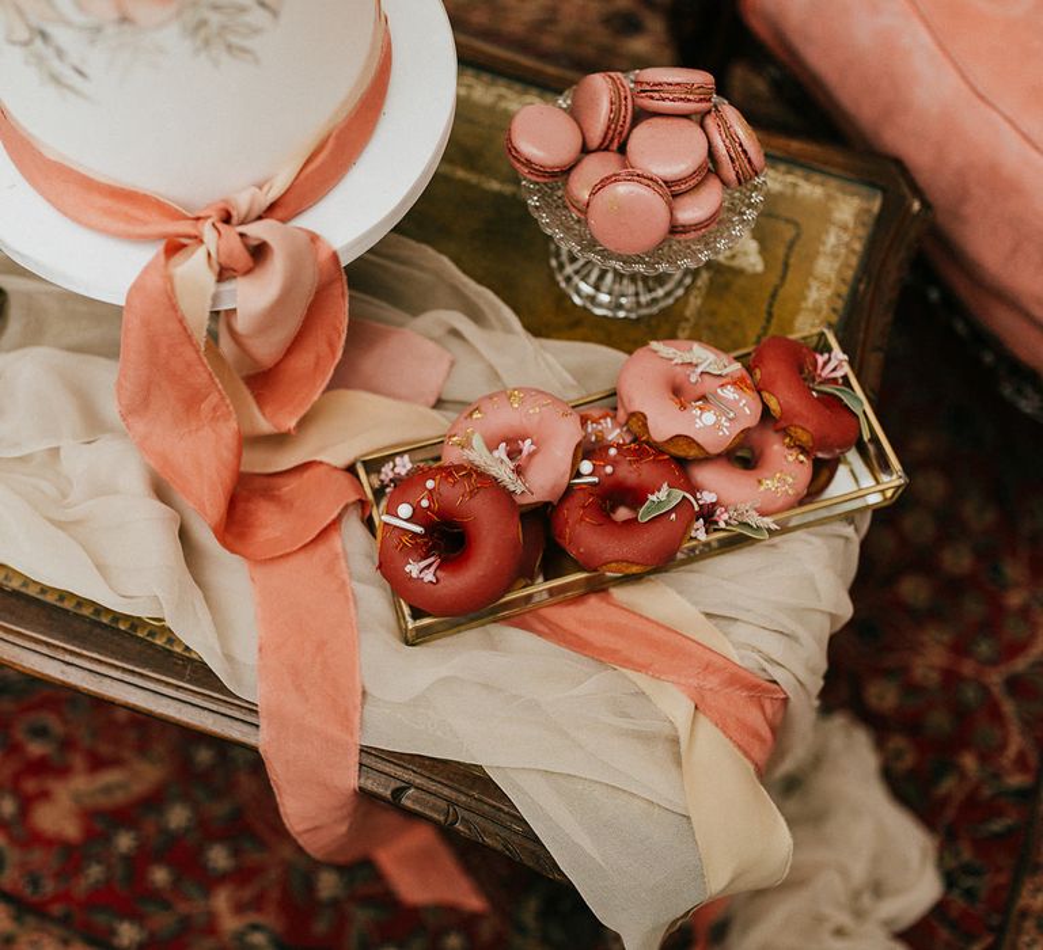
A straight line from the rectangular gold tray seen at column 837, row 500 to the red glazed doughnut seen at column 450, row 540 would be 21.9 cm long.
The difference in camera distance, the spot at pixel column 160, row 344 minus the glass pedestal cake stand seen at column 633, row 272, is -11.8 cm.
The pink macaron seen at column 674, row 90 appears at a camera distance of 85.7 cm.
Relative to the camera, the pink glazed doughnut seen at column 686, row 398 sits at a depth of 85.4 cm.
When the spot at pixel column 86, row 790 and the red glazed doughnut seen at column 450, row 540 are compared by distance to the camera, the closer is the red glazed doughnut seen at column 450, row 540.
